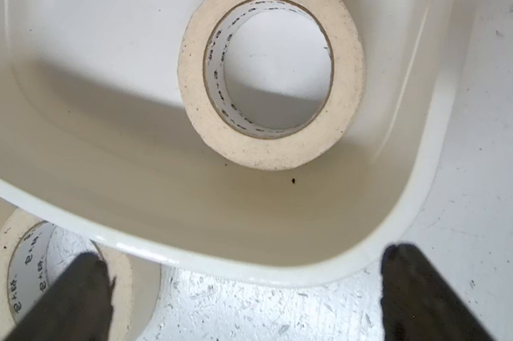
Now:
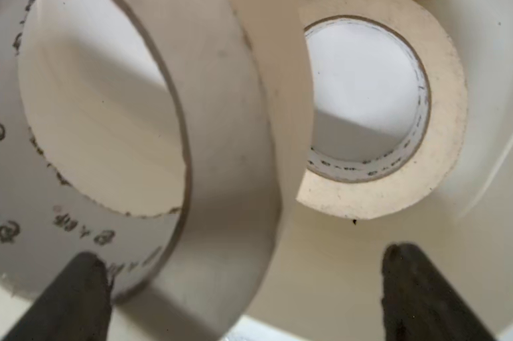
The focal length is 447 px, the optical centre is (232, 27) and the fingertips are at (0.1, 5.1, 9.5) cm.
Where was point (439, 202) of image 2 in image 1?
[356, 147]
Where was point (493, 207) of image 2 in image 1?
[397, 142]
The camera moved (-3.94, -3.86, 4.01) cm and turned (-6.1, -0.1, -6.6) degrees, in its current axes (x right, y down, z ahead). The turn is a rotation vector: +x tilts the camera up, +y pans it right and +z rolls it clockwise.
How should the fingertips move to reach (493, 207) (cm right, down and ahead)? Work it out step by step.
In image 1: (397, 142)
Lens distortion: small
Corrected for the turn = (397, 142) rotated by (6.1, 0.1, 6.6) degrees = (383, 110)
Disparity in x = 383 − 493 = -110 px
Pixels from centre = 383 − 232 = 151 px
Depth = (focal length × move right − pixels from centre × move ahead) ÷ disparity = (447 × (-3.94) − 151 × 4.01) ÷ (-110) = (-1761.18 − 605.51) ÷ (-110) = -2366.69 ÷ (-110) = 21.5 cm
Right of the camera ≈ 12.5 cm
Down from the camera ≈ 8.1 cm
From the fingertips = (right, down, depth) − fingertips = (12.5, 8.1, 21.5) − (0.1, 5.1, 9.5) = (12.4, 3.0, 12.0) cm
Between the fingers? no
